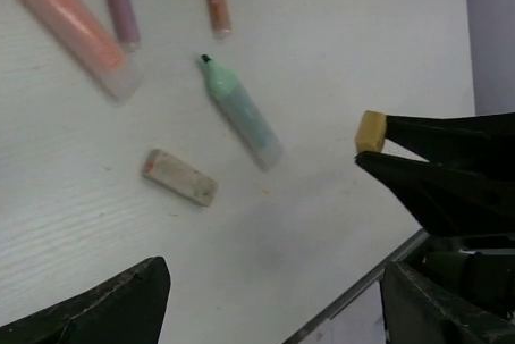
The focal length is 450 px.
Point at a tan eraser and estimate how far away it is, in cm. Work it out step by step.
Position in the image: (163, 168)
Opposite edges: (146, 160), (214, 194)
Apparent size = √((214 - 146)² + (194 - 160)²) = 76 px
Actual size ≈ 5.5 cm
Depth = focal length × actual size / apparent size = 450 × 5.5 / 76 = 32.6 cm
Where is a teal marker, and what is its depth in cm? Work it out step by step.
Position in the image: (226, 89)
Opposite edges: (203, 55), (276, 162)
Apparent size = √((276 - 203)² + (162 - 55)²) = 130 px
Actual size ≈ 10.3 cm
Depth = focal length × actual size / apparent size = 450 × 10.3 / 130 = 35.7 cm
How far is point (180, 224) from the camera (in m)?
0.322
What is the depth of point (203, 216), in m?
0.336
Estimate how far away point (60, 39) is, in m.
0.251
